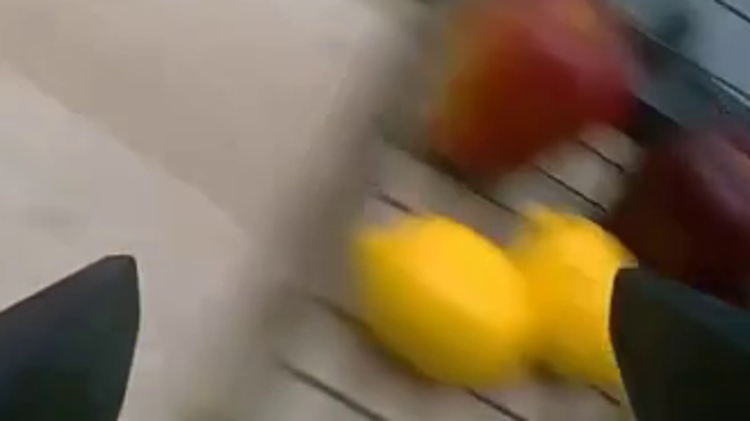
> What is the current distance between the fingertips and the lemon at pixel column 443, row 292?
I'd put it at 15.4 centimetres.
